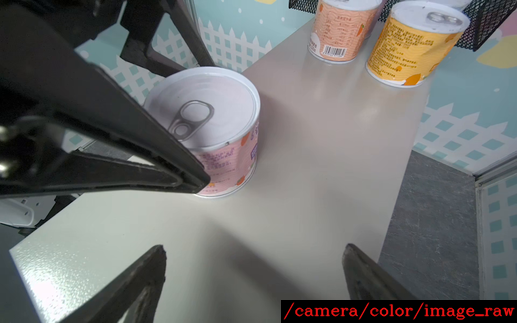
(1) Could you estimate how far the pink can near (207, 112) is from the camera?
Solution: About 115 millimetres.
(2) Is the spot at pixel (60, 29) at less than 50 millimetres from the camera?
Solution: No.
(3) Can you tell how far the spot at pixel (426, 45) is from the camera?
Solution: About 191 millimetres.
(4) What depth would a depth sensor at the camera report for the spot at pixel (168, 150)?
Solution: About 75 millimetres.
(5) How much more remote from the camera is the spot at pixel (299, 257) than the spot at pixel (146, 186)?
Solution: About 35 millimetres.
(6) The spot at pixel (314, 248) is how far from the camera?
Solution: About 129 millimetres.
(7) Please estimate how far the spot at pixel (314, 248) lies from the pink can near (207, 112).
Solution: About 115 millimetres.
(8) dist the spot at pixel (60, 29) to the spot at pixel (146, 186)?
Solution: About 78 millimetres.
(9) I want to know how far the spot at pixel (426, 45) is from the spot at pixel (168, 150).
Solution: About 269 millimetres.
